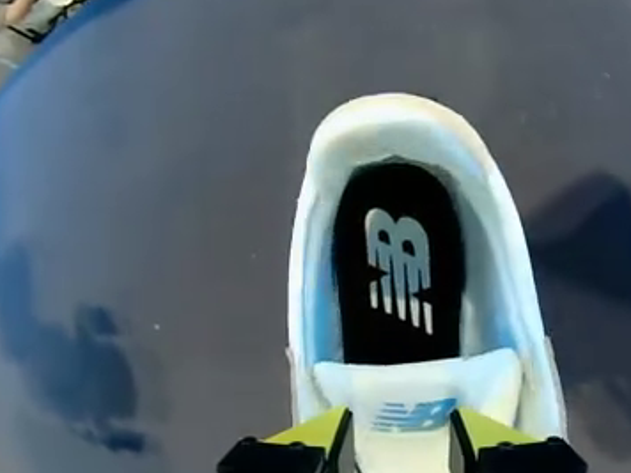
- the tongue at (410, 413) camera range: 10.7 centimeters
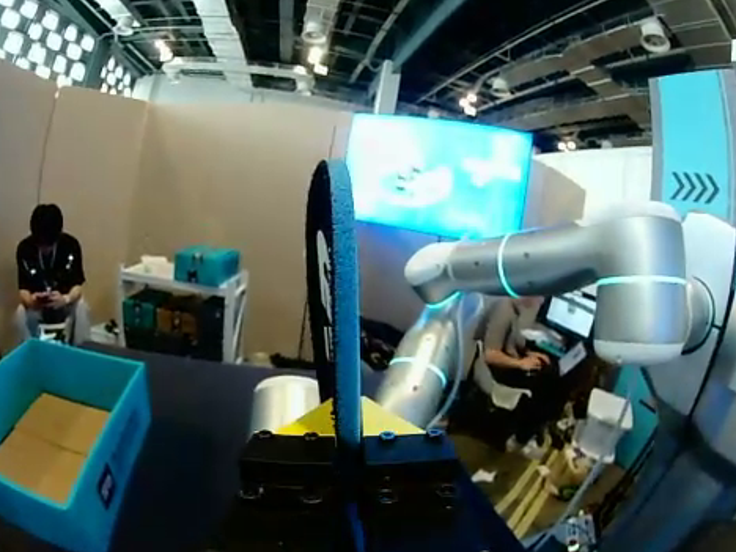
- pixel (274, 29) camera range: 529.1 centimeters
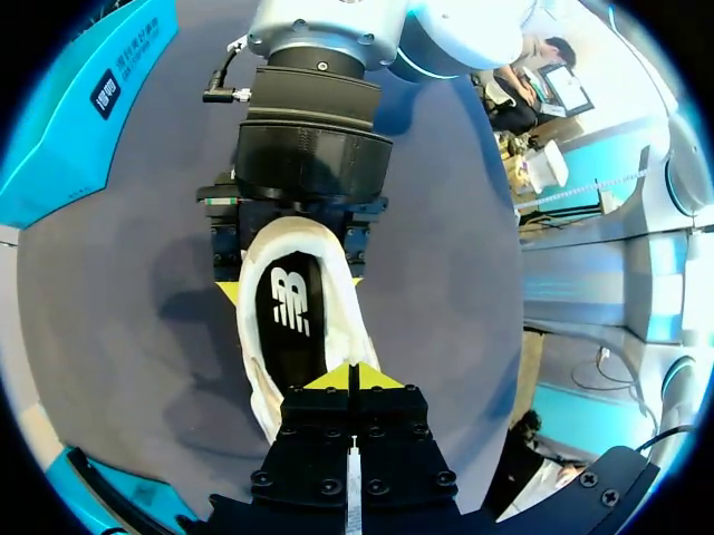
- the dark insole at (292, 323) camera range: 19.0 centimeters
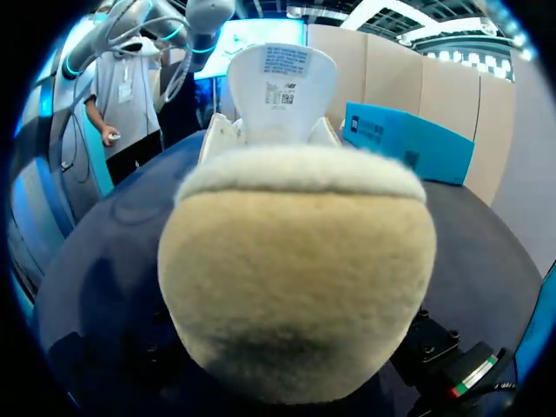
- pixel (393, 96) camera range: 153.7 centimeters
